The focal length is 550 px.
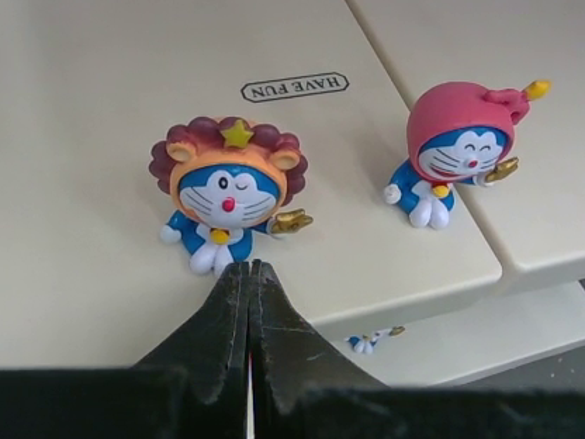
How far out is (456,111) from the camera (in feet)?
0.499

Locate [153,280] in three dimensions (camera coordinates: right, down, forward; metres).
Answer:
(-0.038, 0.017, 0.150)

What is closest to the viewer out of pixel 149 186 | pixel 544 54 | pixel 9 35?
pixel 149 186

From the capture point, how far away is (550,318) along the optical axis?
41.8 centimetres

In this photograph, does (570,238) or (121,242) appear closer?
(121,242)

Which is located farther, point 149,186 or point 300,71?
point 300,71

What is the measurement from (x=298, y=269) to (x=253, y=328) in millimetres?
63

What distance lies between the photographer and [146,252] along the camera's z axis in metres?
0.154

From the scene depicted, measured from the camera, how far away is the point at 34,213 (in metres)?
0.153

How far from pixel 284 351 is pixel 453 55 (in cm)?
18.5

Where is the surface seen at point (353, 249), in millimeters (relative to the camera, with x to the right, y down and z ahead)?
(18, 9, 169)

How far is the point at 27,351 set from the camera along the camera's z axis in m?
0.132

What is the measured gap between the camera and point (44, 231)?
5.92 inches

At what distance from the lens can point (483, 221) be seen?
187 mm

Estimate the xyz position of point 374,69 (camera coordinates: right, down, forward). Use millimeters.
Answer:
(32, -59, 217)

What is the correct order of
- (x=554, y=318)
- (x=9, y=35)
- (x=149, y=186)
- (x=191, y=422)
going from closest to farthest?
(x=191, y=422) → (x=149, y=186) → (x=9, y=35) → (x=554, y=318)

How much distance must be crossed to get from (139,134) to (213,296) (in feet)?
0.267

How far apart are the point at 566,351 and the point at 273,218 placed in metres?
0.363

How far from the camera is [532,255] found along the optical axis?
0.184m

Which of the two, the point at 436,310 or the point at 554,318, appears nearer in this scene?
the point at 436,310

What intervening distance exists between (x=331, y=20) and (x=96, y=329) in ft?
0.518

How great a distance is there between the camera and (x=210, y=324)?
3.92 inches

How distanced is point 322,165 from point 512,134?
0.192 ft
